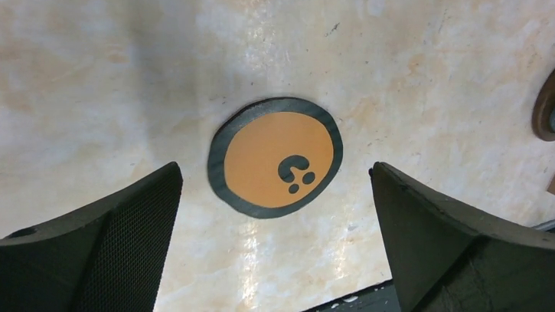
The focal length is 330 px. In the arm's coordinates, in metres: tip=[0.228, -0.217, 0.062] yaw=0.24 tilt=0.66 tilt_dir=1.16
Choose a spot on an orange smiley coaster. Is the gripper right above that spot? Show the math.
Orange smiley coaster: pixel (276, 147)
Where the gripper would land: (241, 135)
Offset right in the picture ≈ 0.023 m
Offset up in the picture ≈ -0.012 m
Picture right, in the arm's axes = (cos(yaw), sin(yaw)) = (cos(0.24), sin(0.24)) = (0.971, 0.238)
Picture up, in the arm's axes = (-sin(yaw), cos(yaw)) = (-0.238, 0.971)
Move = offset right * picture right + offset up * picture up = 0.023 * (0.971, 0.238) + (-0.012) * (-0.238, 0.971) = (0.025, -0.006) m
New position = tip + move = (0.228, -0.217) + (0.025, -0.006) = (0.253, -0.223) m
Distance to move = sqrt(0.025^2 + (-0.006)^2) = 0.026 m
Lined up (within 0.02 m)? 0.026 >= 0.02, so no
